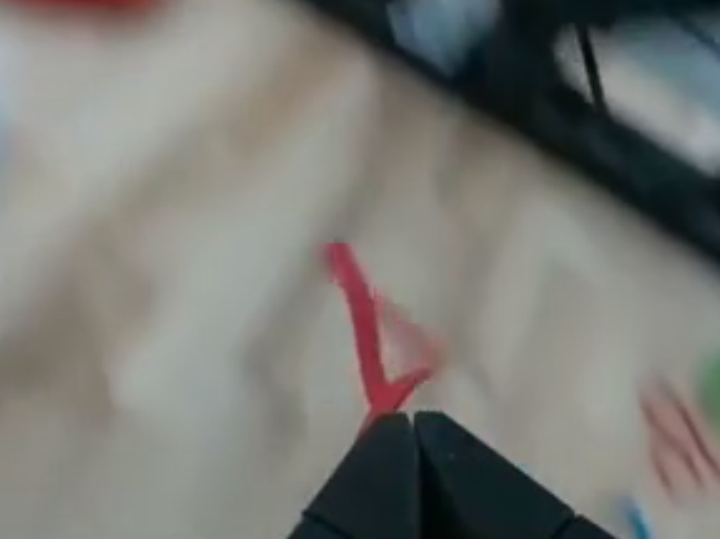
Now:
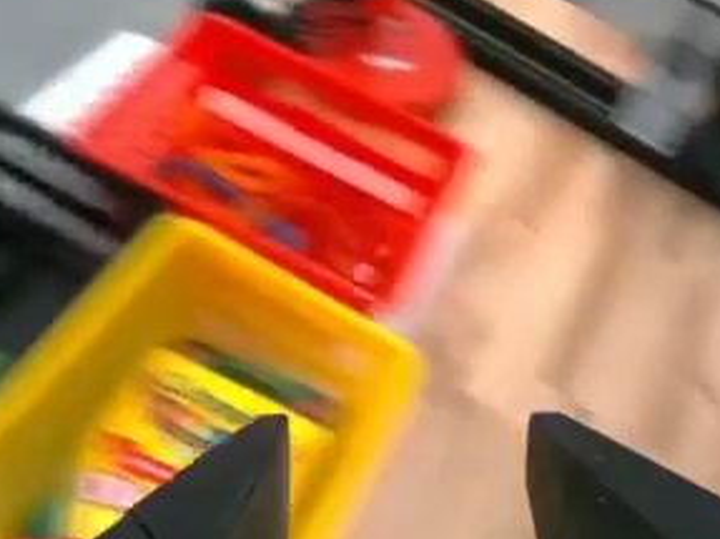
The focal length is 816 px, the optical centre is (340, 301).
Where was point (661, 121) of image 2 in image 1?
[445, 27]
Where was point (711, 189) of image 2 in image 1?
[511, 109]
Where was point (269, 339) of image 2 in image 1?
out of view
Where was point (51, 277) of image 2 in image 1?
out of view
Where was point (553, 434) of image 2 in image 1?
on the gripper
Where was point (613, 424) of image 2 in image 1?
[334, 425]
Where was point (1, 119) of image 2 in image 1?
out of view
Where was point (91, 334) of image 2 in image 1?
out of view
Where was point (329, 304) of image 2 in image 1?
out of view
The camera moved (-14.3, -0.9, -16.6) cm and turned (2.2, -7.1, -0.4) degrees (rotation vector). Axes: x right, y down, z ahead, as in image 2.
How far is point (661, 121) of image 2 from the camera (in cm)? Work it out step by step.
Match in image 1: (445, 27)
Lens distortion: small
Corrected for the turn = (445, 27) rotated by (-2.2, 7.1, 0.4) degrees = (550, 56)
Disparity in x = 550 − 661 = -111 px
Pixels from centre = 550 − 340 = 210 px
Depth = (focal length × move right − pixels from centre × move ahead) ÷ disparity = (816 × (-14.3) − 210 × (-16.6)) ÷ (-111) = (-11668.8 − (-3486)) ÷ (-111) = -8182.8 ÷ (-111) = 73.7 cm
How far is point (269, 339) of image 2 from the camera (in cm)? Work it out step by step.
Match in image 1: out of view, so can't triangulate
Depth by eye ≈ 33.6 cm
